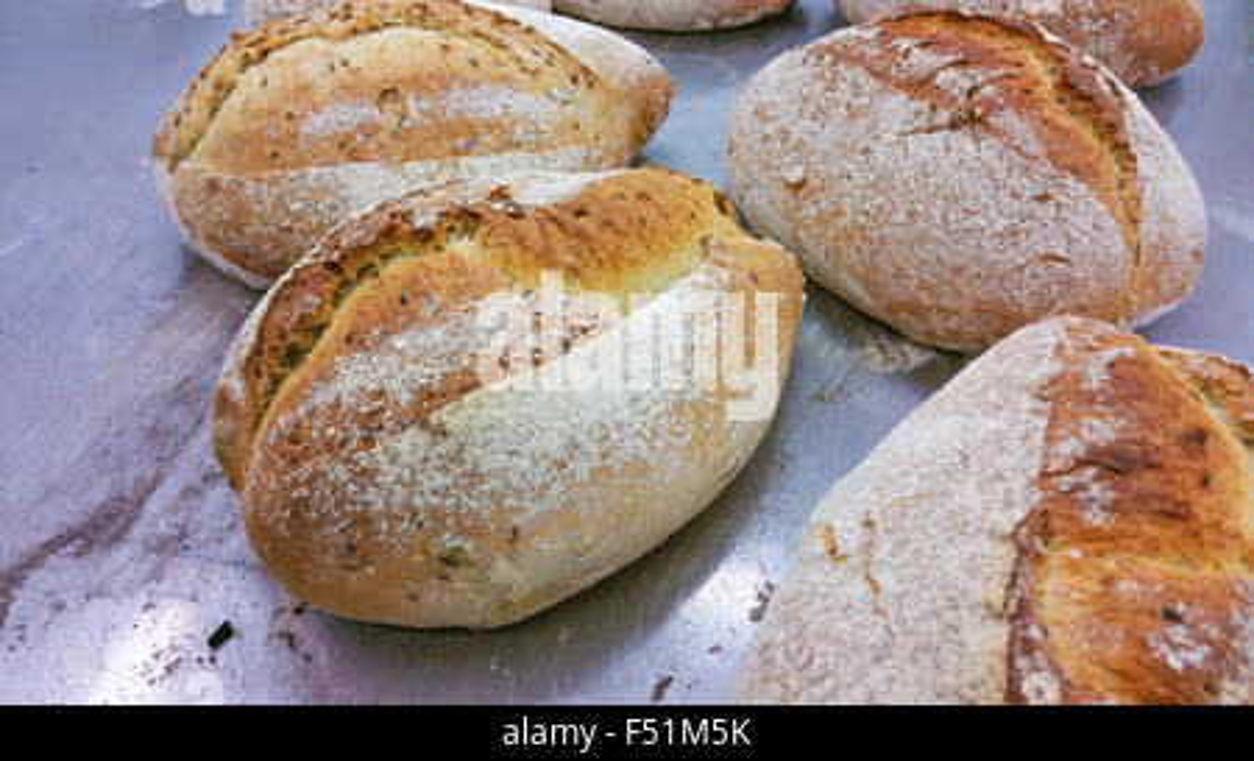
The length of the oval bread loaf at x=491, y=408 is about 23.0 centimetres.
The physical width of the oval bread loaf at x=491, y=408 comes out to 16.3 centimetres.
